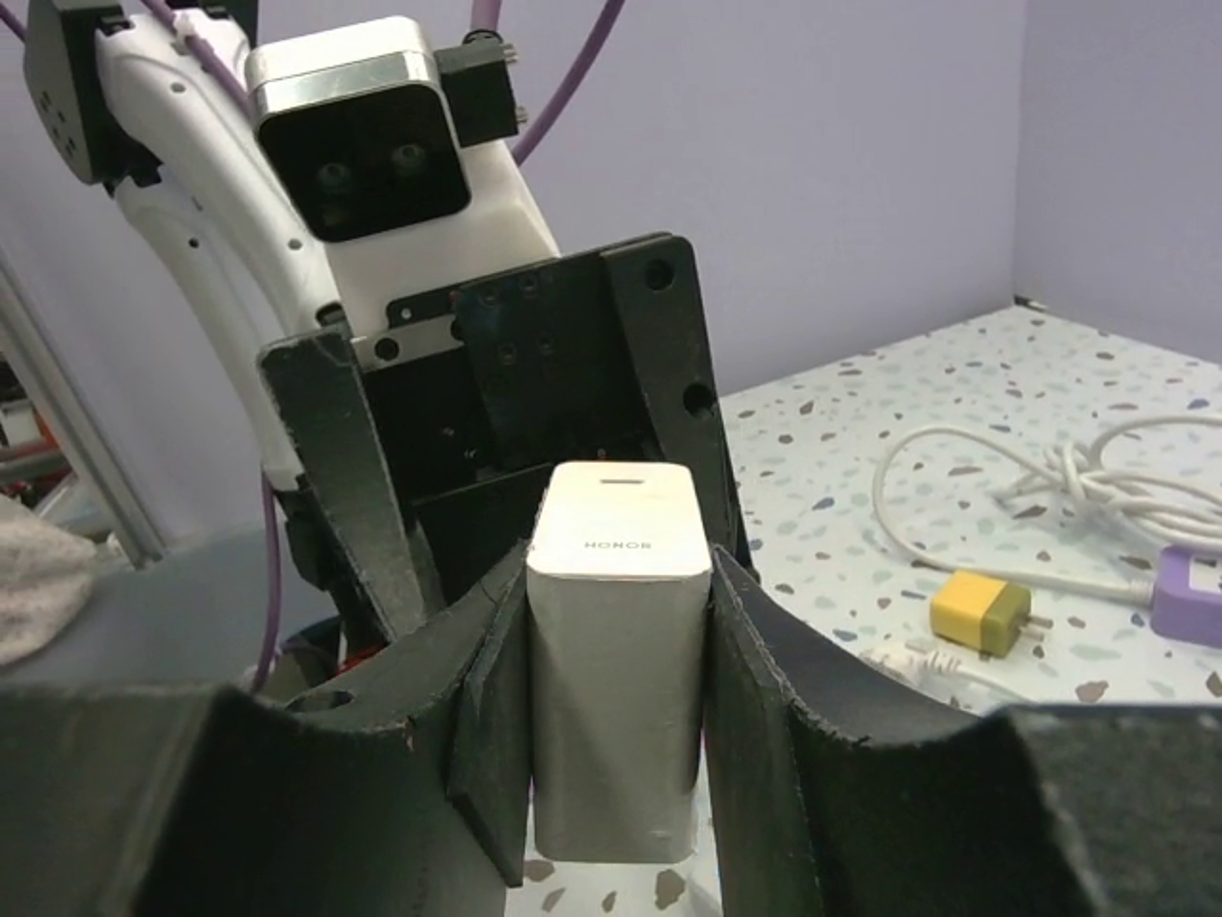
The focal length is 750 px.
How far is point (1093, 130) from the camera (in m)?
0.756
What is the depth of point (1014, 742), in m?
0.034
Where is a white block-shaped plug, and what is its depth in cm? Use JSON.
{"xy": [615, 652], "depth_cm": 11.3}
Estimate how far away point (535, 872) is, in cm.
37.1
